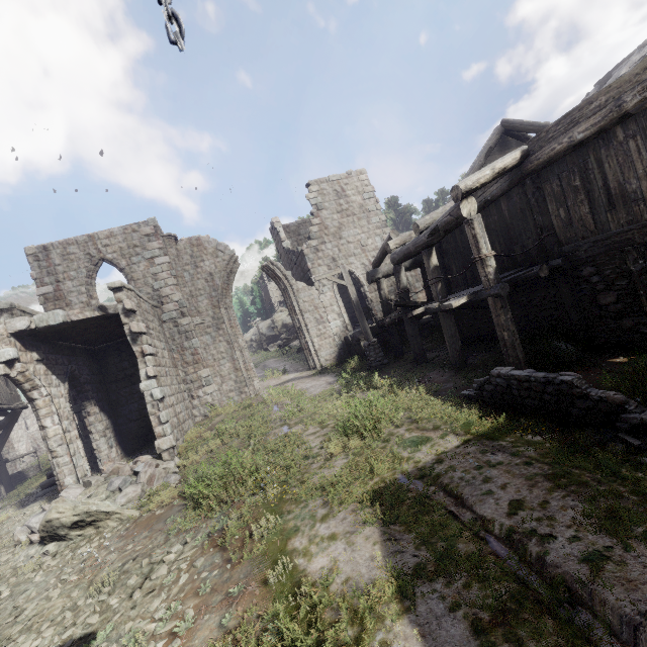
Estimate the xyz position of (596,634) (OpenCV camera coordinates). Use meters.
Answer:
(2.03, 2.30, 2.40)

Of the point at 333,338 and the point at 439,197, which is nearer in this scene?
the point at 333,338

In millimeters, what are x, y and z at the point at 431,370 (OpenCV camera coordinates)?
(3747, 1636, 11258)

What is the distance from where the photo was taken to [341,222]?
20.1 meters

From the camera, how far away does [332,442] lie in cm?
751

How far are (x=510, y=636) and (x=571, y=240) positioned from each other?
334 inches

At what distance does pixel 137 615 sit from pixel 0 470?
2525cm

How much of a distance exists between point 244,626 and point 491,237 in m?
11.1

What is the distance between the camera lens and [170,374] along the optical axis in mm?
14203

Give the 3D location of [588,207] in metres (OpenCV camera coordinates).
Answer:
(6.09, -2.66, 7.42)

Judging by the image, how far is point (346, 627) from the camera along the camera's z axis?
3176 mm

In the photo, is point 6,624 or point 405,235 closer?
point 6,624

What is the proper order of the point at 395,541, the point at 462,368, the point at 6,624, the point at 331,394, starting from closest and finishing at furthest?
the point at 395,541, the point at 6,624, the point at 462,368, the point at 331,394

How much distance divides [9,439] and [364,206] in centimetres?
3920

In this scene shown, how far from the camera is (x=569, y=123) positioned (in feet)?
24.1

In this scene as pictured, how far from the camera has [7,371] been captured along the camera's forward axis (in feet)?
31.9

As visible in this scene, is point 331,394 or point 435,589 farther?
point 331,394

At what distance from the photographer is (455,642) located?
2.72m

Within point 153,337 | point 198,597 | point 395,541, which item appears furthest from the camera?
point 153,337

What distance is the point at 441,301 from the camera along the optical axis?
996cm

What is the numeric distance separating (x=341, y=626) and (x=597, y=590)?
233 cm

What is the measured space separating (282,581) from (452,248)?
1166cm

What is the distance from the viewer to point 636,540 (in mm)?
3033
